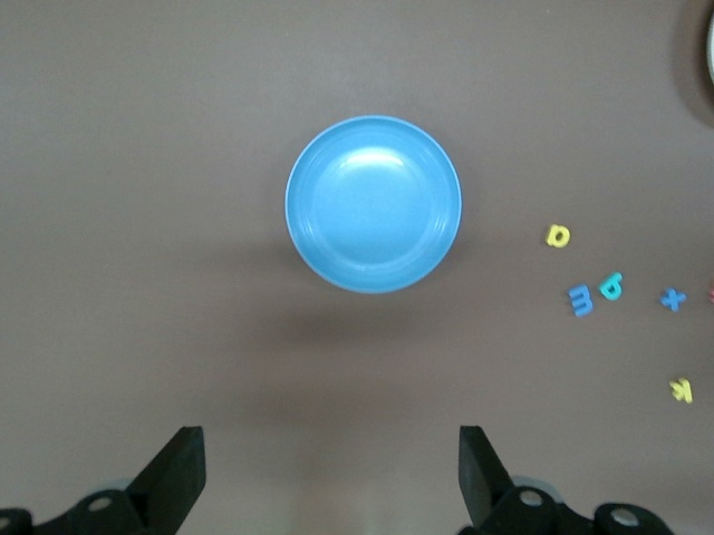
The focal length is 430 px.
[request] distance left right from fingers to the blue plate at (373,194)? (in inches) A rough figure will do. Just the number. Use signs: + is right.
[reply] 1
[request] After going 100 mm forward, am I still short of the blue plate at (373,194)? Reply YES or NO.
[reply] YES
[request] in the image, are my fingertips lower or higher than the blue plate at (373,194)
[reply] lower
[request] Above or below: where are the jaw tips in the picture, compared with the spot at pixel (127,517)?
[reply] above
